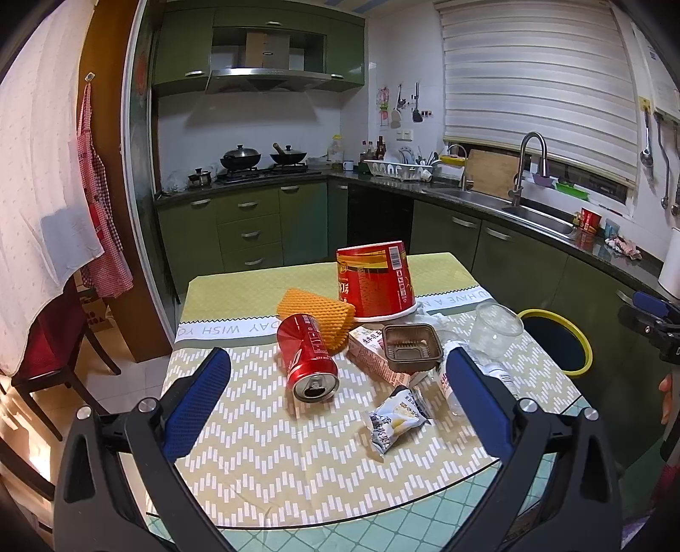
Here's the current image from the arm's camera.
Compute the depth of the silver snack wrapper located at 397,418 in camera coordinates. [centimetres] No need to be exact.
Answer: 24
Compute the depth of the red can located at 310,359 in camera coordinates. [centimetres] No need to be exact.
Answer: 28
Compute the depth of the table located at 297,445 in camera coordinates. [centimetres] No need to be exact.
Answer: 24
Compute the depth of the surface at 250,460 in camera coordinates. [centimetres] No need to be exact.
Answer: 22
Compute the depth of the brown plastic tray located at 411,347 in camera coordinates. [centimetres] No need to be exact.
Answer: 33
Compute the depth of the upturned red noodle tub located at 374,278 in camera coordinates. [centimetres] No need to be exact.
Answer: 37
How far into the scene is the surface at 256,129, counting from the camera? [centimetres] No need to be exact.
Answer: 192
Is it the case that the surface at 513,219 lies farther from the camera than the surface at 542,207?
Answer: No
